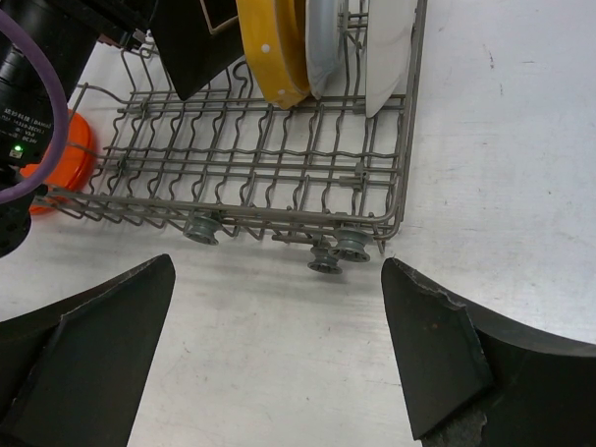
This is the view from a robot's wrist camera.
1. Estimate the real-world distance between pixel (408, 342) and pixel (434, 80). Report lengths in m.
0.346 m
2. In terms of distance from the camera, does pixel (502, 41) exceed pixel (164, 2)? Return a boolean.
true
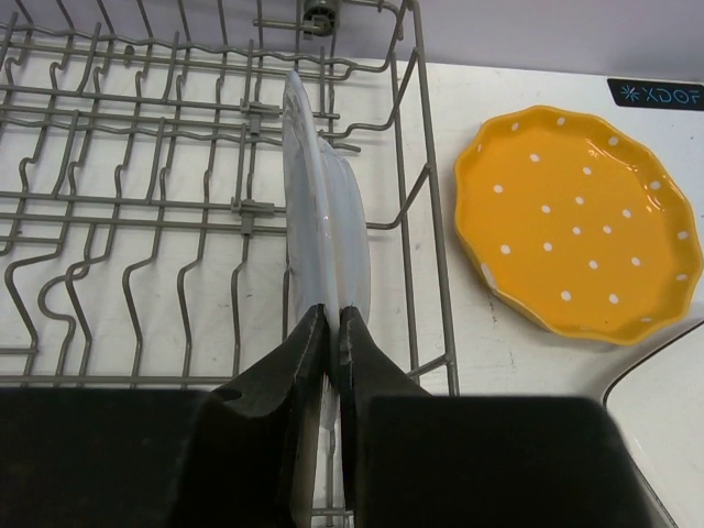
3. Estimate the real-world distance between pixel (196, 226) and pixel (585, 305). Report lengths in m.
0.277 m
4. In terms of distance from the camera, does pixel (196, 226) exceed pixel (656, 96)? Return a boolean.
false
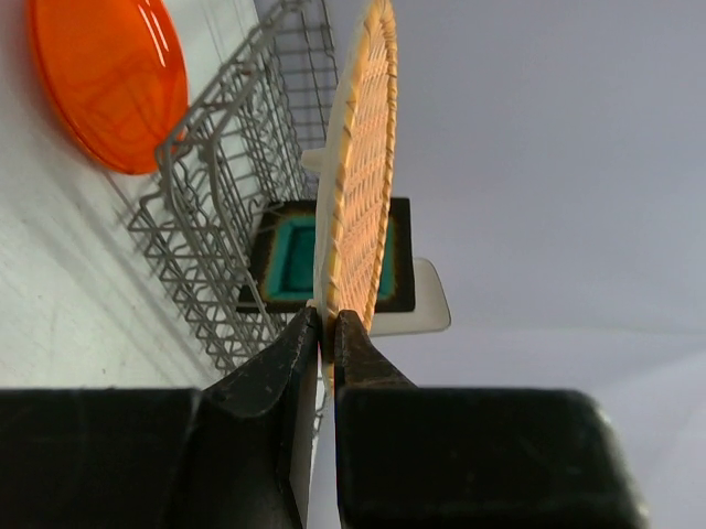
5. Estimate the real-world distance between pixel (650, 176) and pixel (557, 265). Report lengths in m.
0.244 m
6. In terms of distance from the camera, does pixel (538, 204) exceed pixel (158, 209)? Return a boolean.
true
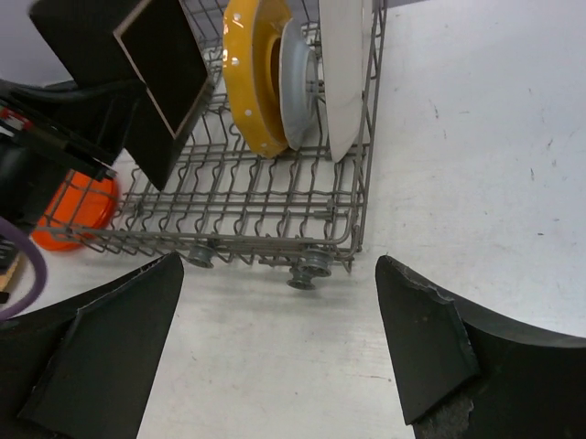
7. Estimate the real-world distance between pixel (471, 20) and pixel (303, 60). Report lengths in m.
0.282 m
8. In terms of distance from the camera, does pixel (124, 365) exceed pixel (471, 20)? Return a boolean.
false
